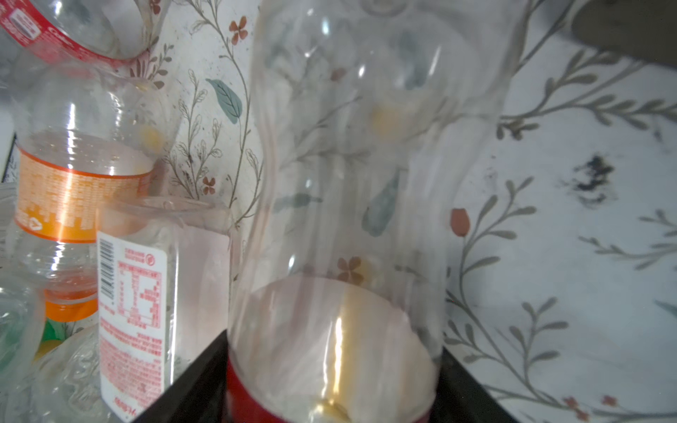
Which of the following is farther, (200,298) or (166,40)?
(166,40)

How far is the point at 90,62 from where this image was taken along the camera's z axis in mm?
138

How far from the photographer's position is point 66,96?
122 millimetres

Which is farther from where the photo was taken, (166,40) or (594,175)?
(166,40)

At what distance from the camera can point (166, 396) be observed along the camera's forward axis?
2.45 inches

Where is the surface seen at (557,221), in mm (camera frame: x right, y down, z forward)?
(85, 5, 87)

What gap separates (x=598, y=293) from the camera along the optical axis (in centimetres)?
8.4

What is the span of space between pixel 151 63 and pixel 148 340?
0.167 metres

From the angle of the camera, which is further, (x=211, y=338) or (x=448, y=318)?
(x=211, y=338)

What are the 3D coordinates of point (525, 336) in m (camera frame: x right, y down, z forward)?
(0.078, 0.048, 0.093)

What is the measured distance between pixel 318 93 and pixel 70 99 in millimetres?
128

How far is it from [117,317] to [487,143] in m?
0.187

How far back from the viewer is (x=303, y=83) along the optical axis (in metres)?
0.122

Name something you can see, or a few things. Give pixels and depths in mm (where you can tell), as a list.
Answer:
- pink-printed label [131, 322]: 115 mm
- orange band [73, 197]

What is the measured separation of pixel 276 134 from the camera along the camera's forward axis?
0.431 feet

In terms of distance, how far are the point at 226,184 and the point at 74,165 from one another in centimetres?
6.9

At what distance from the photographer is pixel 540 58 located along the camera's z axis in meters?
0.086

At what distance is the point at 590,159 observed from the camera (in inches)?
3.26
